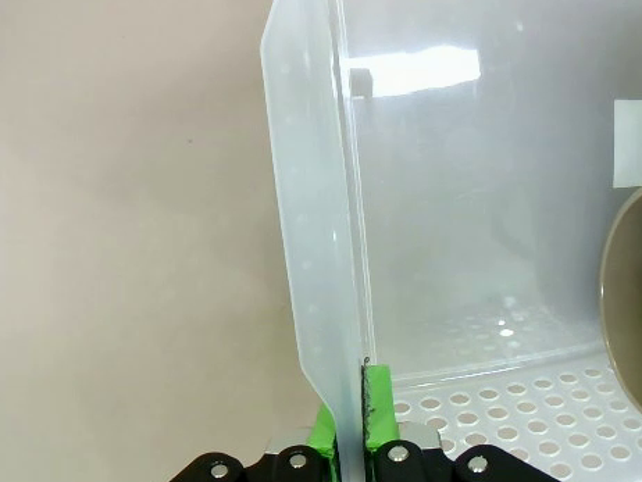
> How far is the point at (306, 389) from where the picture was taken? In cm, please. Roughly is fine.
Somewhere near 22 centimetres.
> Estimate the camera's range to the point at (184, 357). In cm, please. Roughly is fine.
Around 22 centimetres.
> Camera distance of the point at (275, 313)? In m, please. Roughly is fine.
0.21 metres or so.
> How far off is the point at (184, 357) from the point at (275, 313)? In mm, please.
About 50 millimetres apart.
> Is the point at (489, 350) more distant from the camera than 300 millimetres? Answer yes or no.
No.
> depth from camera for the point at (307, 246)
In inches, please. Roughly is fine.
4 inches, roughly.
